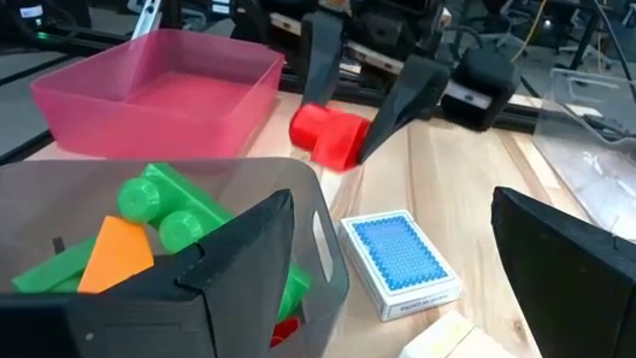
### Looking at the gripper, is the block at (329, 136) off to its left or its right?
Left.

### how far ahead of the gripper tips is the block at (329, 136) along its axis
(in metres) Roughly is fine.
About 0.13 metres.

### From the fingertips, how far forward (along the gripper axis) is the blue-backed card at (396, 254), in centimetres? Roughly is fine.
About 17 centimetres.

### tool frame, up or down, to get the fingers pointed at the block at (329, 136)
Down.

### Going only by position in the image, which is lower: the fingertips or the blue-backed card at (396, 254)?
The blue-backed card at (396, 254).

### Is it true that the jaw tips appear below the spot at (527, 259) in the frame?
No.

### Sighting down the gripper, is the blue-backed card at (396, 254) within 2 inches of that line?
No.

